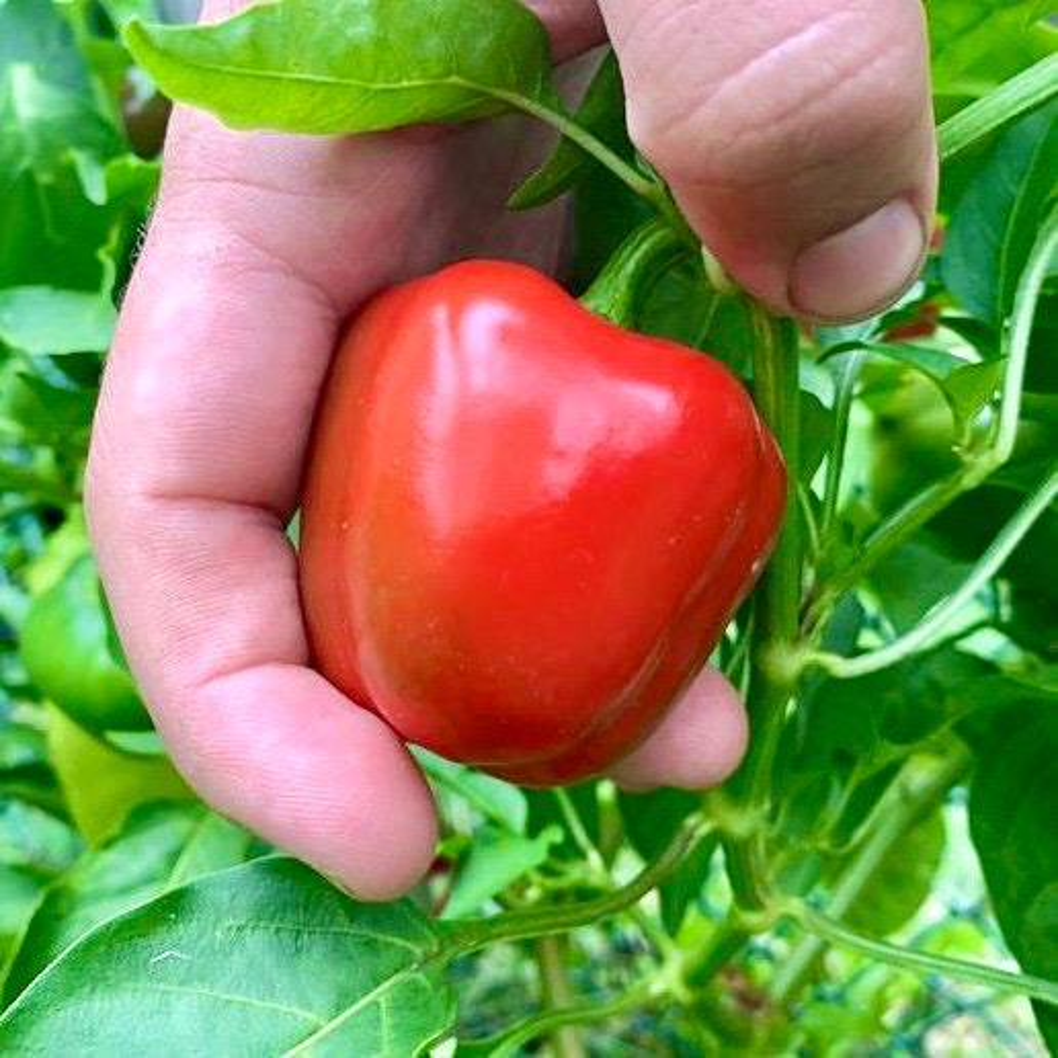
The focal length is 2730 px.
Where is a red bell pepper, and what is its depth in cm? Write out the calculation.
Pixel: (527, 519)
Opposite edges: (495, 261), (556, 782)
Span in the image = √((556 − 495)² + (782 − 261)²) = 525 px
True span ≈ 6.8 cm
Depth = focal length × true span / span in the image = 2730 × 6.8 / 525 = 35.4 cm
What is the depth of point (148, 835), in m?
0.46
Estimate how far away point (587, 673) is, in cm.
35.4
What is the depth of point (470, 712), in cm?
35.8
